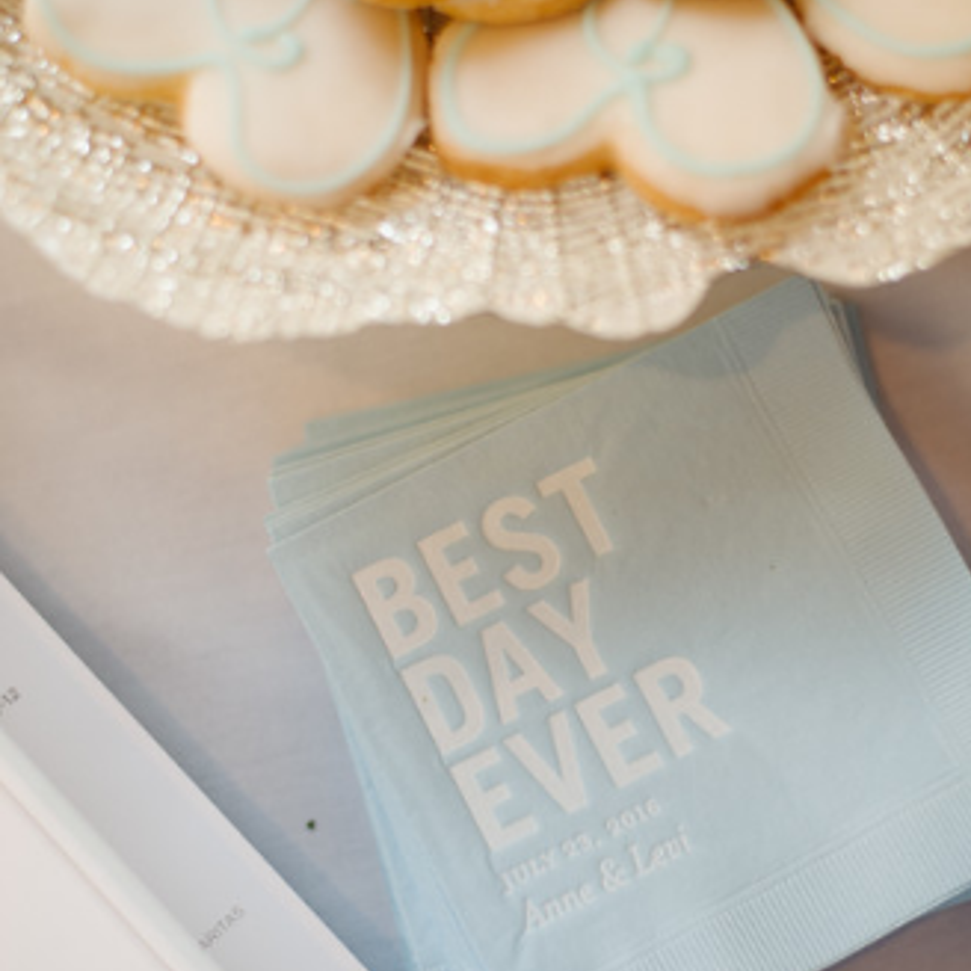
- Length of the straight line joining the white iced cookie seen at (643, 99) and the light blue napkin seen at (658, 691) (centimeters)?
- Approximately 13.5 centimetres
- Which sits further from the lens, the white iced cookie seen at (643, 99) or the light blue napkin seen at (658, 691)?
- The light blue napkin
